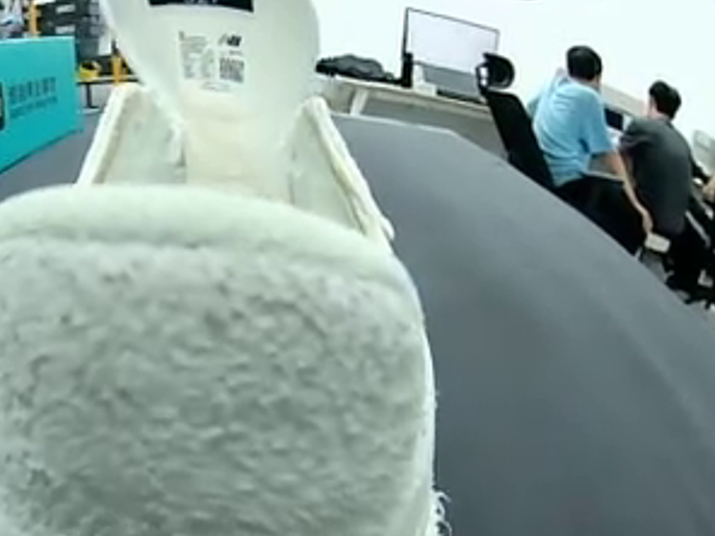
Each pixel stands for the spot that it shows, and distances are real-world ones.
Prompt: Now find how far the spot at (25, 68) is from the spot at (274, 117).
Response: Roughly 536 millimeters

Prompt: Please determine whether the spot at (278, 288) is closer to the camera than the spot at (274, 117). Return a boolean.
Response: True

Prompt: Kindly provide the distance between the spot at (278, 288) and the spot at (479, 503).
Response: Roughly 150 millimeters

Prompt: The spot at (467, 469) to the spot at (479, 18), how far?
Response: Roughly 3404 millimeters

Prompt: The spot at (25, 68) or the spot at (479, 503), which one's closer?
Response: The spot at (479, 503)

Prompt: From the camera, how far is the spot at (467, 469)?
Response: Roughly 176 millimeters

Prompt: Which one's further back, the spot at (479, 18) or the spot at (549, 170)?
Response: The spot at (479, 18)

